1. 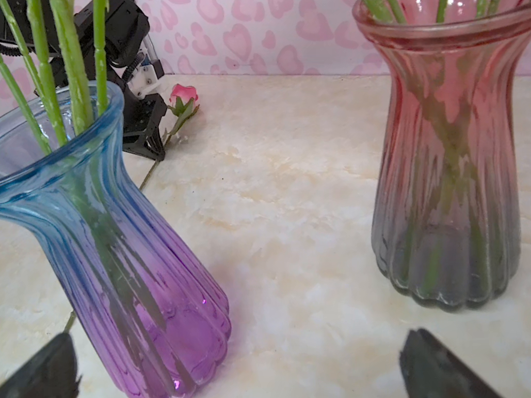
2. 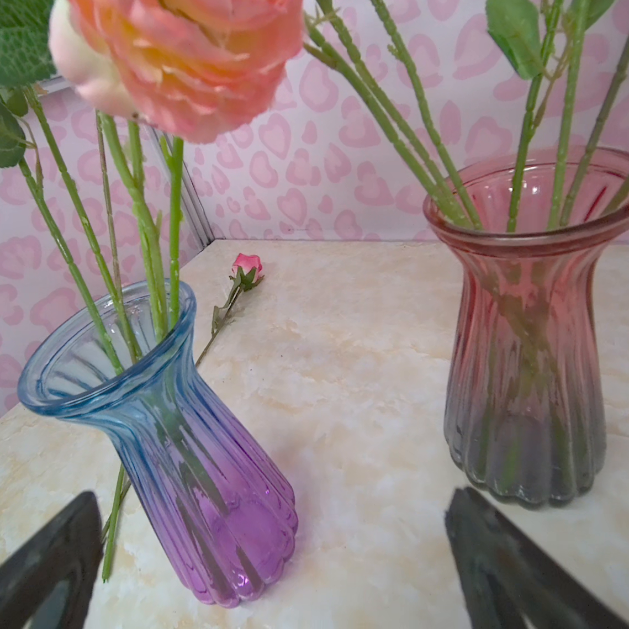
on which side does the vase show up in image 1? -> left
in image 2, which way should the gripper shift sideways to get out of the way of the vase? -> right
